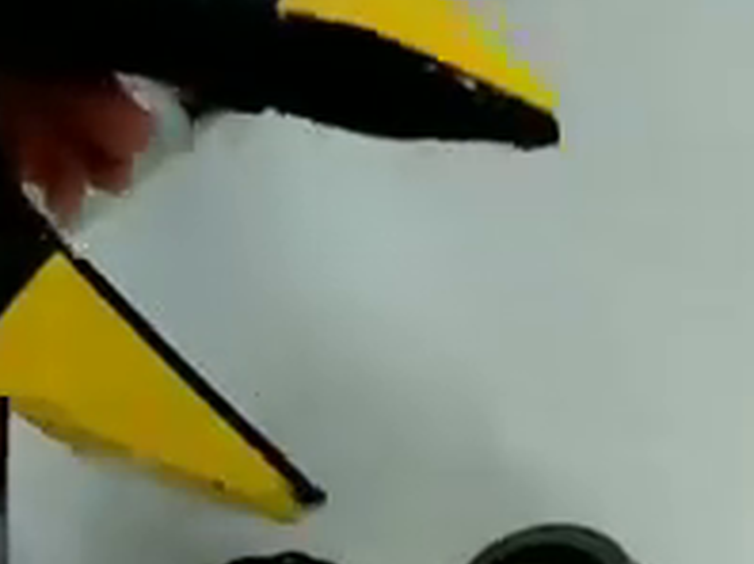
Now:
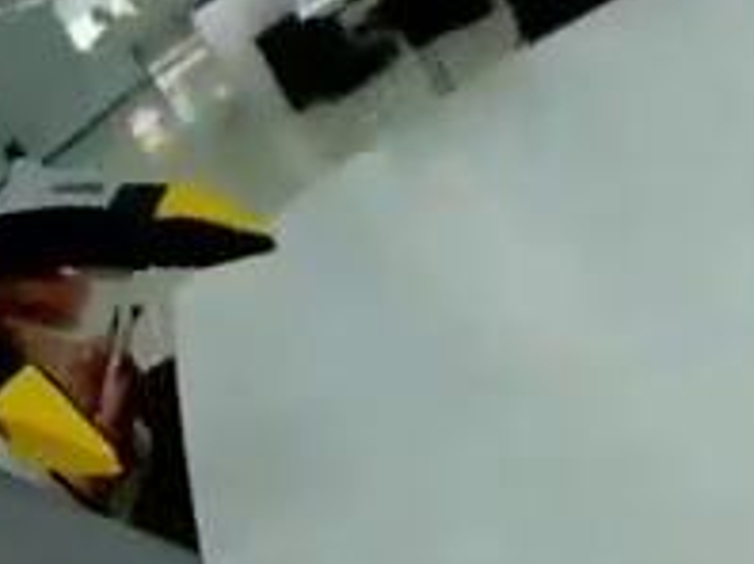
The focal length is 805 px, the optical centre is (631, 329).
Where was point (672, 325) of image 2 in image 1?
[398, 253]
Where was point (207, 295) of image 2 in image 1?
hidden
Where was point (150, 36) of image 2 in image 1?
hidden
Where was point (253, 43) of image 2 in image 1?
hidden
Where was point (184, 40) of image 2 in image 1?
hidden
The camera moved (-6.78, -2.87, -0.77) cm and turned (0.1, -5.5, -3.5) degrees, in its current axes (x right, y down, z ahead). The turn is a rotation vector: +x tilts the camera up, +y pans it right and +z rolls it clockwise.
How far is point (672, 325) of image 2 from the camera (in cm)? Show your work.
Same point in image 1: (398, 253)
Lens distortion: too large to triangulate
Depth ≈ 28.8 cm
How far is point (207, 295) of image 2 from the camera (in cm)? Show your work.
Same point in image 1: hidden, so can't triangulate
Depth ≈ 47.1 cm
